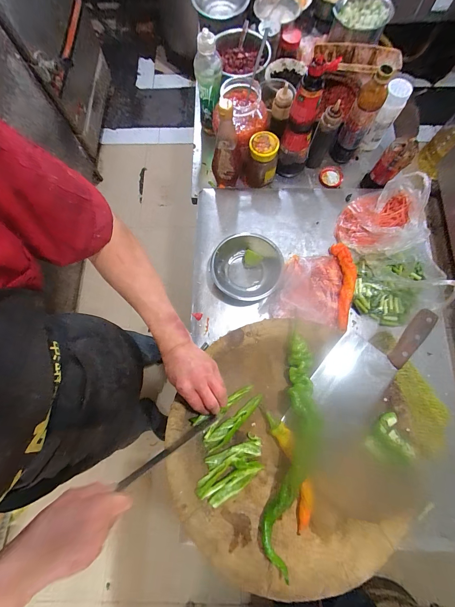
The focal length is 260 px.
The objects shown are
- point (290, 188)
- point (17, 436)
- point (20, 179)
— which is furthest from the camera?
point (290, 188)

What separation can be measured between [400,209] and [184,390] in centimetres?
64.6

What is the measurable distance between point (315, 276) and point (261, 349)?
0.794ft

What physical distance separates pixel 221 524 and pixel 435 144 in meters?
2.163

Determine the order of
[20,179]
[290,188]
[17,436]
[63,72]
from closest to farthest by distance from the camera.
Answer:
[20,179] < [17,436] < [290,188] < [63,72]

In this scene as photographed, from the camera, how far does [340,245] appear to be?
619 mm

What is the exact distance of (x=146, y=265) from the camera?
1.329 feet

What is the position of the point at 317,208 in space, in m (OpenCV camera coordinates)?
(0.238, -0.252, 0.684)

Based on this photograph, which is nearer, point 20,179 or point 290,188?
point 20,179

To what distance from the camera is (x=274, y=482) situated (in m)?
0.417

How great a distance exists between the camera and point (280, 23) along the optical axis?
0.802 metres

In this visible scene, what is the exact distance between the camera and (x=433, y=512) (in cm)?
50.2

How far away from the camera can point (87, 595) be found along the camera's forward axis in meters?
1.130

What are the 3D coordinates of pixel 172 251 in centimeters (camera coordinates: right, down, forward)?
(-32.1, -30.0, 149.8)

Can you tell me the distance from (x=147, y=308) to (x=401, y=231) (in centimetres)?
55.1

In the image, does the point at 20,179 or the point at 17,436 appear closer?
the point at 20,179

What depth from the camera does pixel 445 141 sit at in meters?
1.536

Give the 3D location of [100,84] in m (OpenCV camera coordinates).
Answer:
(-0.786, -1.348, 1.595)

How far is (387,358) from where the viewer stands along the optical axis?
1.503 feet

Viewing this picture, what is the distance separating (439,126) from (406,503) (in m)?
2.214

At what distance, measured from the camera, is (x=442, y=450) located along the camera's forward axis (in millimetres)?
500

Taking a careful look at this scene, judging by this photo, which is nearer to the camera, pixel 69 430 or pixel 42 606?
pixel 69 430

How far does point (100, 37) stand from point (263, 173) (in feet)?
6.188
